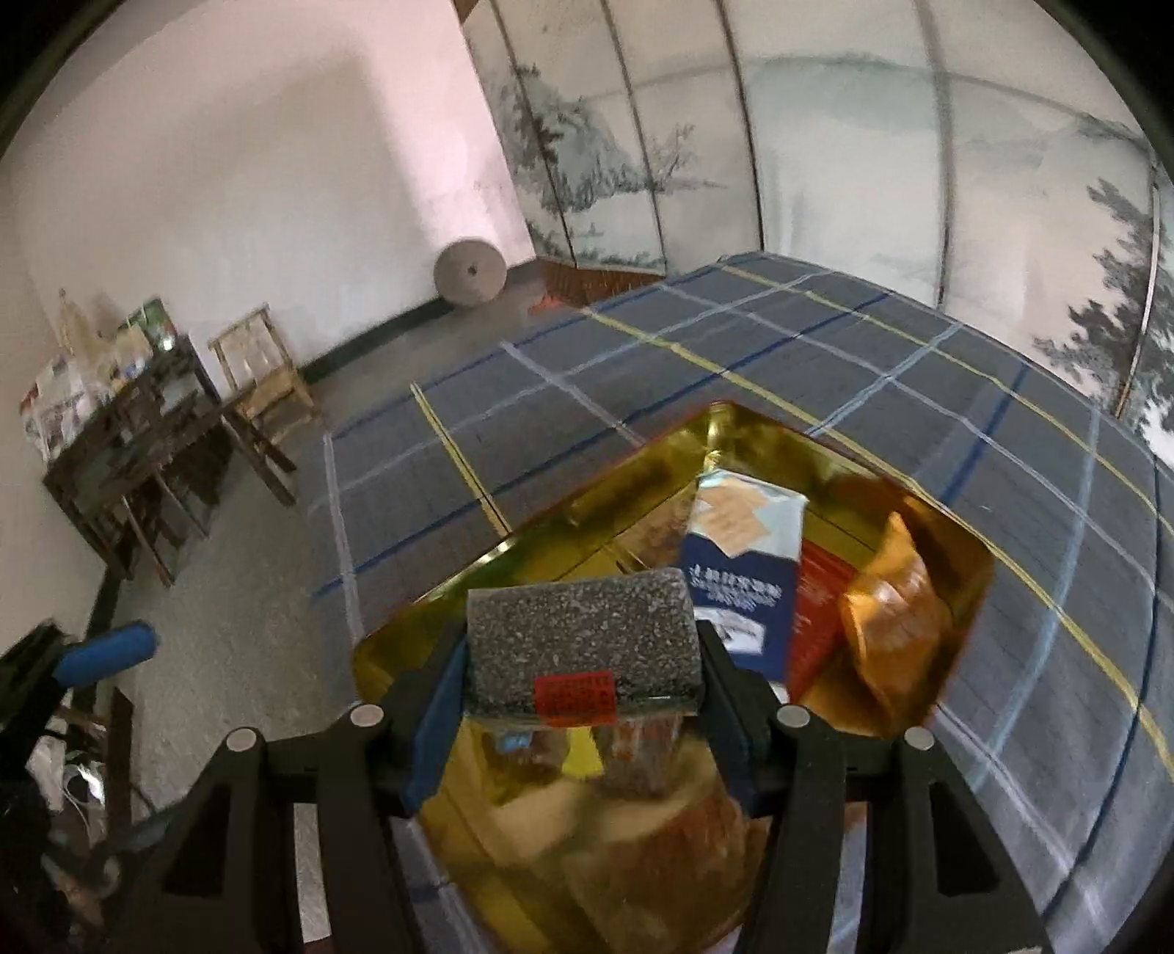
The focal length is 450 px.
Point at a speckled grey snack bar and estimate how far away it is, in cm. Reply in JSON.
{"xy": [633, 627], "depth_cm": 10.4}
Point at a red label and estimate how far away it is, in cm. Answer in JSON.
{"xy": [569, 700], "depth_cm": 9.4}
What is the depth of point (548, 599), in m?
0.11
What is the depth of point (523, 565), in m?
0.21
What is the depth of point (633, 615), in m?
0.11
